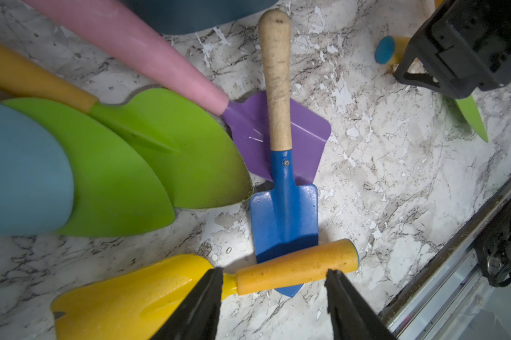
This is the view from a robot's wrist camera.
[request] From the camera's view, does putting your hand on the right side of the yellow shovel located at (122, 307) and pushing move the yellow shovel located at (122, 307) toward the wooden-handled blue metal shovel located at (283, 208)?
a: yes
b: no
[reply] b
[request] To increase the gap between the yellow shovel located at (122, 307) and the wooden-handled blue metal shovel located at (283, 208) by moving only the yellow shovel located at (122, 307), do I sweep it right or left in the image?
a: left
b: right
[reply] a
